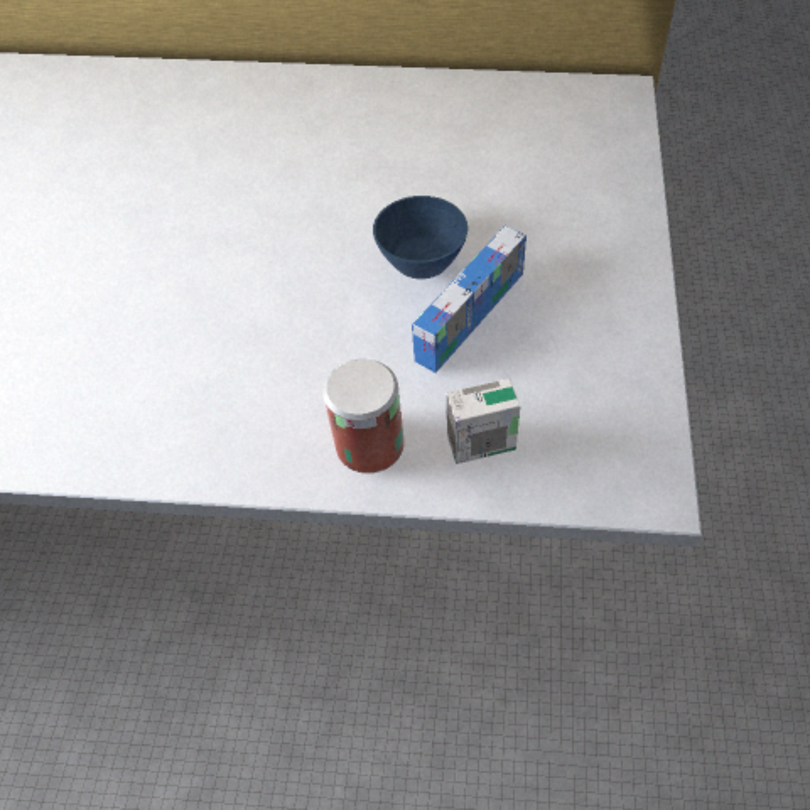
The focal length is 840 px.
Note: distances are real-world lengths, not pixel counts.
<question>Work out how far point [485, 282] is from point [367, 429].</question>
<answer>24.7 cm.</answer>
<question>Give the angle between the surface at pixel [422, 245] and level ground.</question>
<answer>1°.</answer>
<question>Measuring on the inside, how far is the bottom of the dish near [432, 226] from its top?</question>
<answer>4.9 cm.</answer>
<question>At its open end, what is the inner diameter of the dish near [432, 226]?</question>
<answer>11.1 cm.</answer>
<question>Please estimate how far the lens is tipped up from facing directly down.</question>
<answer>35°.</answer>
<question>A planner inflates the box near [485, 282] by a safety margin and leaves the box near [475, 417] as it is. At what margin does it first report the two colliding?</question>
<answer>8.7 cm.</answer>
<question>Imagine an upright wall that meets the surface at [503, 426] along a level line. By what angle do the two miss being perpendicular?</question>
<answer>90°.</answer>
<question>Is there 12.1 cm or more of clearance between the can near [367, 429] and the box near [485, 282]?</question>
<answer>No.</answer>
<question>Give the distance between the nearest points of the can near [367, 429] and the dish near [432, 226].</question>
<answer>19.0 cm.</answer>
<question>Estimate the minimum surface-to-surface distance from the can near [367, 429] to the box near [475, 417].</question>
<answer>4.7 cm.</answer>
